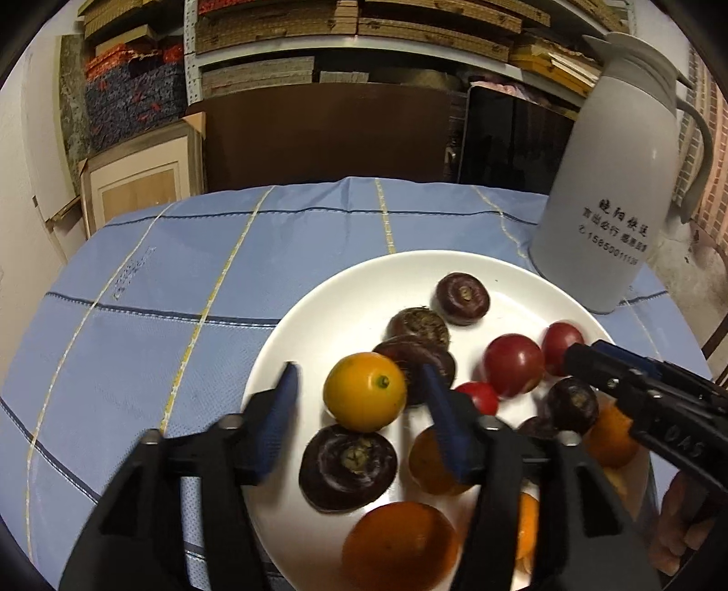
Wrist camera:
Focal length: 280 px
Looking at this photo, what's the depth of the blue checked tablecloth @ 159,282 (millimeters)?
227 millimeters
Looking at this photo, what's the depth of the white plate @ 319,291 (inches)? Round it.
7 inches
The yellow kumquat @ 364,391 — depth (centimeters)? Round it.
11 centimeters
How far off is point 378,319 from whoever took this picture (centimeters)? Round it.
19 centimeters
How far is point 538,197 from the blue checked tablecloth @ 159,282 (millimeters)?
577 millimeters
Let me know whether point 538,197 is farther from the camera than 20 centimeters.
yes
